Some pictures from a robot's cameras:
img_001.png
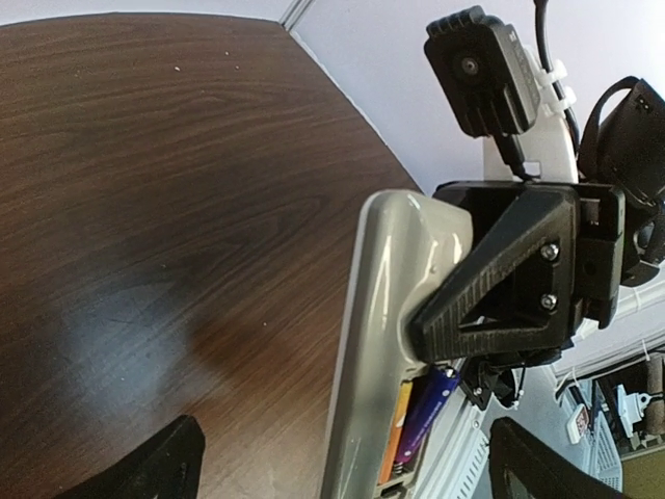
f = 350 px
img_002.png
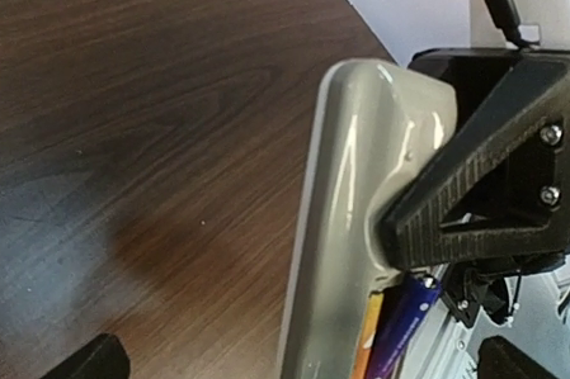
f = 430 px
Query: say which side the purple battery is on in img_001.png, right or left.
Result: Right
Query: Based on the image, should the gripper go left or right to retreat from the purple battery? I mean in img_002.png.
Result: Left
